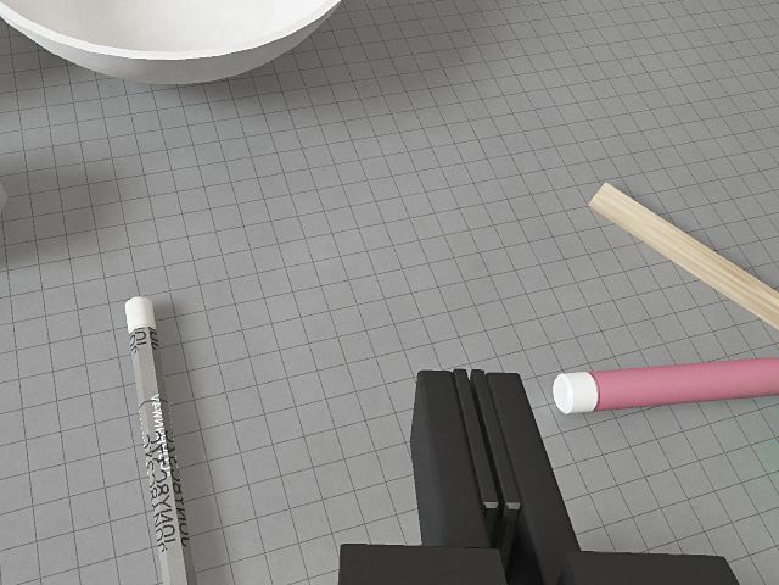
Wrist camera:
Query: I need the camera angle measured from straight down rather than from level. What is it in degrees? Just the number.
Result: 31
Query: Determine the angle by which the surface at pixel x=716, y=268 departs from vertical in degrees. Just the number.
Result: 89
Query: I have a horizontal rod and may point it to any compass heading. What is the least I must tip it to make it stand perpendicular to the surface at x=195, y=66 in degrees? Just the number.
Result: 24
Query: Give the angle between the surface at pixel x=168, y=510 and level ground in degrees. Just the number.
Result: 1
